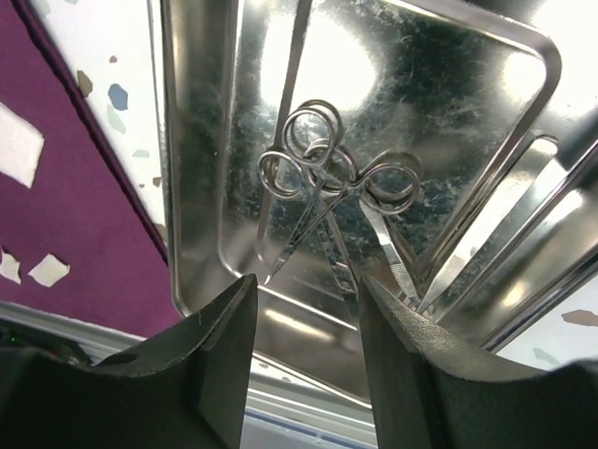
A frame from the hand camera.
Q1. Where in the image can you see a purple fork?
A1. The camera can't see the purple fork from here.

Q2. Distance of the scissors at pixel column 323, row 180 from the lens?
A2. About 19.2cm from the camera.

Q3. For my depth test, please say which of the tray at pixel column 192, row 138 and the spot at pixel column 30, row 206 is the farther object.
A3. The spot at pixel column 30, row 206 is further away.

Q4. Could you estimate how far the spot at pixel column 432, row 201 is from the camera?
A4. 17.9cm or so.

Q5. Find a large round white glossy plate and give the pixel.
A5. The camera can't see the large round white glossy plate from here.

